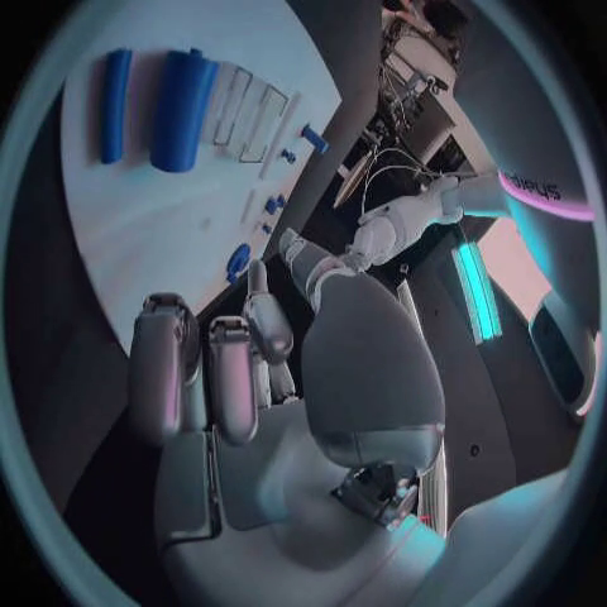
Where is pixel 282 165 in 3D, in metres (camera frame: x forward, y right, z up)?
(0.244, -0.028, 0.181)

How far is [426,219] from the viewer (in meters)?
0.355

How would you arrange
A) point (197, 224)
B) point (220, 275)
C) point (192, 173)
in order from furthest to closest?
point (220, 275) > point (197, 224) > point (192, 173)

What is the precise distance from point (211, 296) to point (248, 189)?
0.202 meters

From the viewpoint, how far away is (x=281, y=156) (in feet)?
0.714

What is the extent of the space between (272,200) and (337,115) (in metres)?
0.221

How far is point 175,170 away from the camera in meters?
0.076

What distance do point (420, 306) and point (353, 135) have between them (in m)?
2.609

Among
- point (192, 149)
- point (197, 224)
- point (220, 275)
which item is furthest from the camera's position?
point (220, 275)

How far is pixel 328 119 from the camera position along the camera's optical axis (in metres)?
0.257

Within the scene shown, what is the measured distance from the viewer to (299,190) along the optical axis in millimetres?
419

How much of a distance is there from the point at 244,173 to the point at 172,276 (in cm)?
13.3

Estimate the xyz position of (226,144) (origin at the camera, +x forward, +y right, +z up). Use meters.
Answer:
(0.117, -0.064, 0.111)

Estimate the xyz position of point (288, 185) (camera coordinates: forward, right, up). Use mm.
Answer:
(329, -23, 201)

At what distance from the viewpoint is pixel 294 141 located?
217 millimetres

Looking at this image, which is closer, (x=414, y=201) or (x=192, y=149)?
(x=192, y=149)

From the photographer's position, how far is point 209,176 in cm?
13.7

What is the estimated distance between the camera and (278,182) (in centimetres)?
27.8

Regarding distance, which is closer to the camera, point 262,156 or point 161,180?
point 161,180

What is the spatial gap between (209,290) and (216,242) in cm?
10.5

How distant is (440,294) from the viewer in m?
1.963

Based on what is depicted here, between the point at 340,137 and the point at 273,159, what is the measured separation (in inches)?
12.75
